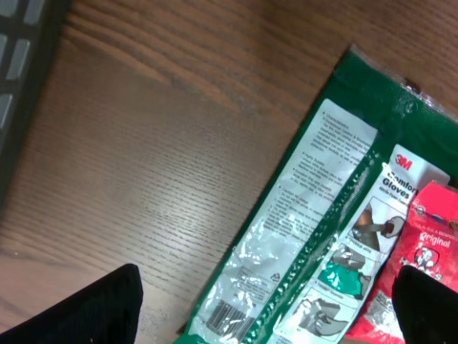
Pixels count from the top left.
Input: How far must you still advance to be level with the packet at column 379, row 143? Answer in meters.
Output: 0.165
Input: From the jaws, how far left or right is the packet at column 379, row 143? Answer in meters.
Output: right: 0.092
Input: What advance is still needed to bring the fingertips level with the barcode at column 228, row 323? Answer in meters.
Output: 0.120
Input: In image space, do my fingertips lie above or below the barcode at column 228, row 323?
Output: above
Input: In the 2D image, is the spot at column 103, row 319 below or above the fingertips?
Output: below
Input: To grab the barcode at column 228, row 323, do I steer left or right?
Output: left
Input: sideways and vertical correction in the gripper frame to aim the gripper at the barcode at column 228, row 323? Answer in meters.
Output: left: 0.033; down: 0.173
